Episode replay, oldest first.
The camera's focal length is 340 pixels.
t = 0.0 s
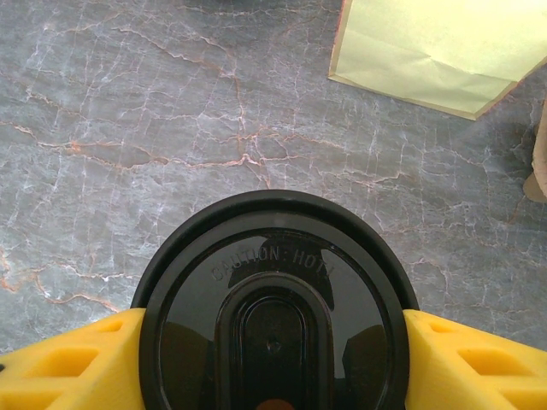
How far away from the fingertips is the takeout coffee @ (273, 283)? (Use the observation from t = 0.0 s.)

0.018 meters.

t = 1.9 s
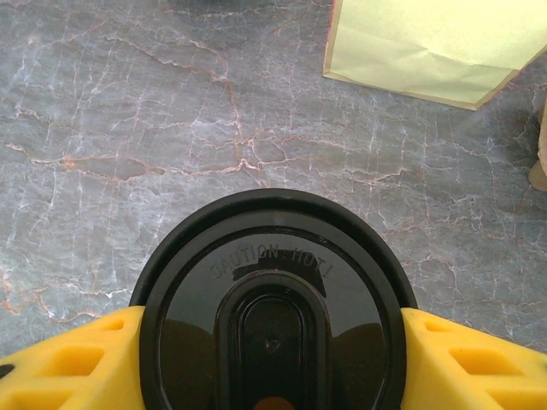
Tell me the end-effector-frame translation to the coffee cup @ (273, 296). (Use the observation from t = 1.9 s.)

0.001 meters to the left; 0.012 meters up; 0.001 meters back.

